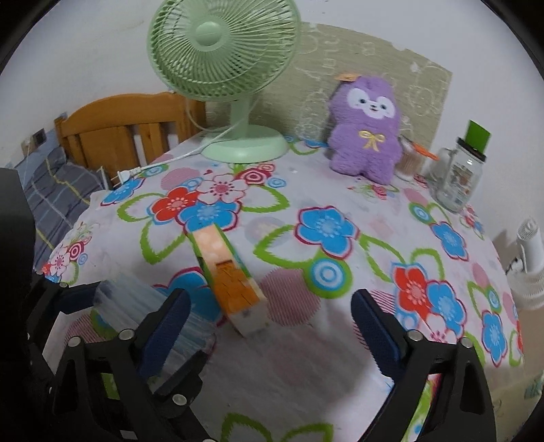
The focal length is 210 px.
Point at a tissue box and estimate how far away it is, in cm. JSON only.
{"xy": [240, 298], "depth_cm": 11.2}
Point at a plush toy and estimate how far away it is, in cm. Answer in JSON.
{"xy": [363, 138], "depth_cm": 29.4}
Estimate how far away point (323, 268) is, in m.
0.20
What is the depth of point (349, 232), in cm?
23.3
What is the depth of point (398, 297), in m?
0.17
